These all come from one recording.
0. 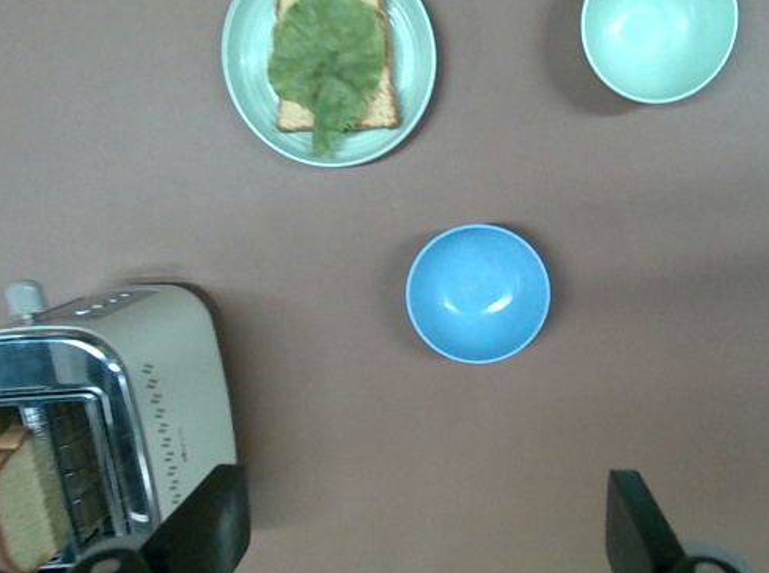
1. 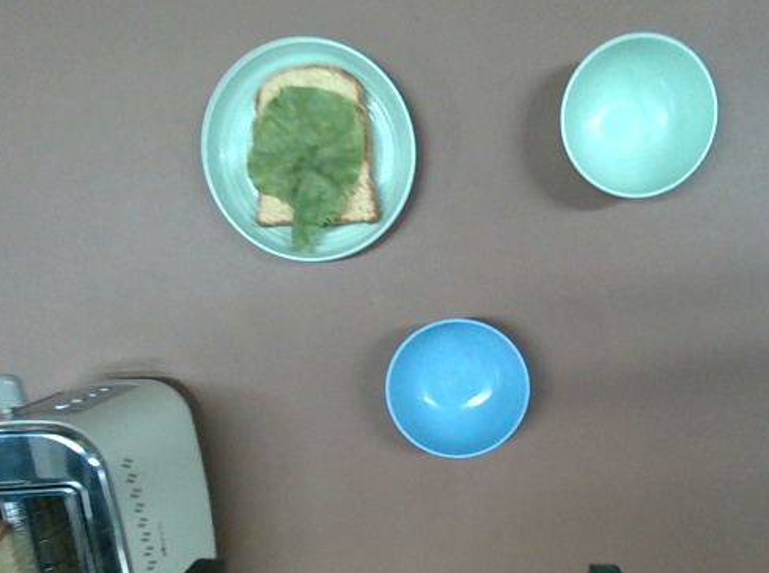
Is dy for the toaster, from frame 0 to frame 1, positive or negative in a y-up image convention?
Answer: Negative
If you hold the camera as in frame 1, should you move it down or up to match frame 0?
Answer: Down
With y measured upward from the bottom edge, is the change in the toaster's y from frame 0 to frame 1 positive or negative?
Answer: Negative
